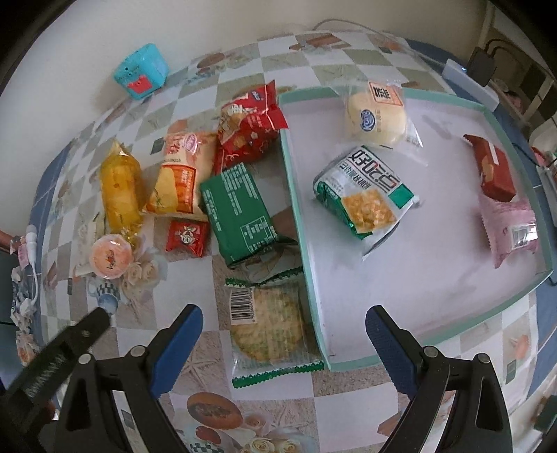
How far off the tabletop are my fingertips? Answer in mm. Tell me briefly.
I'd estimate 22 mm.
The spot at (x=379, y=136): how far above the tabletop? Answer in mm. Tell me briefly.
It's 37 mm up.
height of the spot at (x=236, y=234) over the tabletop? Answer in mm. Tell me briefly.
Its height is 24 mm.
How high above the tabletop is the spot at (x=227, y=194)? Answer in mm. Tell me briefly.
It's 24 mm up.
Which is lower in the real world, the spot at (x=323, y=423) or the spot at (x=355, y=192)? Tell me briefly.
The spot at (x=323, y=423) is lower.
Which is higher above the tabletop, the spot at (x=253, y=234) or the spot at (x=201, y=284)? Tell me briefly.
It's the spot at (x=253, y=234).
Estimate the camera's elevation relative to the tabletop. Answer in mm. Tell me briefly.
The camera is at 155 mm.
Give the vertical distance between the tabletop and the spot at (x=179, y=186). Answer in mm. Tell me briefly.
It's 32 mm up.
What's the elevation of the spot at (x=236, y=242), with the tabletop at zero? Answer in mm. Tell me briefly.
It's 24 mm up.
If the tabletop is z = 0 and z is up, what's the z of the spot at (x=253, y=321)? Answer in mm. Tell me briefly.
Its height is 20 mm.
